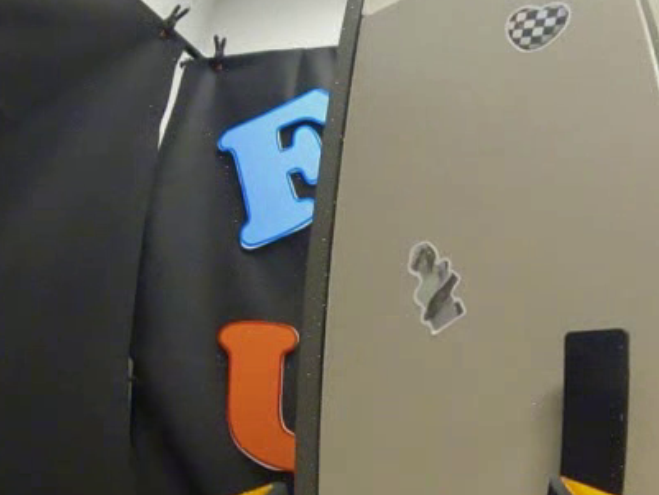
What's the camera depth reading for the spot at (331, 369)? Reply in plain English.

The spot at (331, 369) sits about 38.3 cm away.

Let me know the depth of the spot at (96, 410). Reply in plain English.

It's about 83.2 cm away.

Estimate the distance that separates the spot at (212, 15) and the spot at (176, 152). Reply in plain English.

Around 84.2 cm.

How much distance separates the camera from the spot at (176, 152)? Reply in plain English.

Estimated at 109.6 cm.

